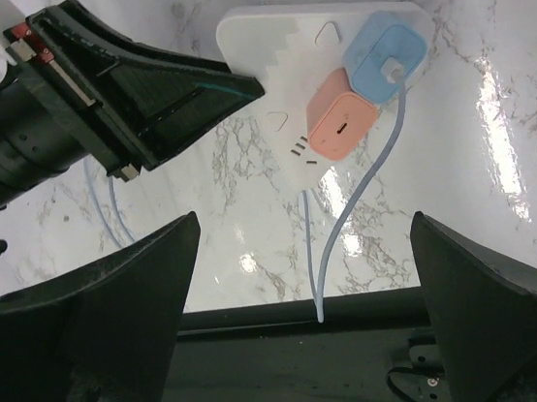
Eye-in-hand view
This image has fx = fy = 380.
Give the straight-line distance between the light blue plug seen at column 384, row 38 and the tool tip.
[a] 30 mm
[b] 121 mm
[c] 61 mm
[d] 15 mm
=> b
